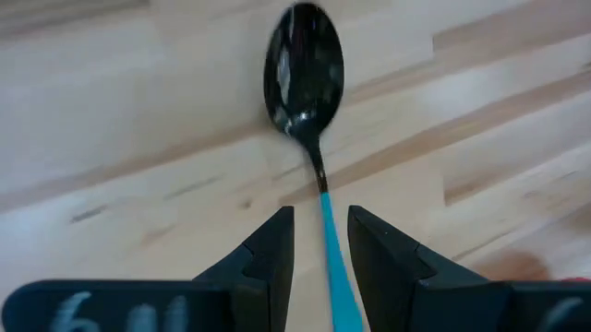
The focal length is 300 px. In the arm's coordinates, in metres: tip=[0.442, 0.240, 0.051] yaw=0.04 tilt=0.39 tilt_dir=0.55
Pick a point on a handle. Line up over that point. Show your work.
Handle: at (330, 244)
Going straight down, the gripper lands at: (281, 188)
Offset right in the image ≈ 0.030 m
Offset up in the image ≈ -0.038 m
Image right, in the arm's axes = (cos(yaw), sin(yaw)) = (cos(0.04), sin(0.04)) = (0.999, 0.040)
Image up, in the arm's axes = (-sin(yaw), cos(yaw)) = (-0.040, 0.999)
Move = offset right * image right + offset up * image up = 0.030 * (0.999, 0.040) + (-0.038) * (-0.040, 0.999) = (0.031, -0.037) m
Goal = tip + move = (0.442, 0.240) + (0.031, -0.037) = (0.473, 0.203) m
Length of the move = sqrt(0.031^2 + (-0.037)^2) = 0.048 m
Lined up before the move (within 0.02 m)? 0.048 >= 0.02, so no
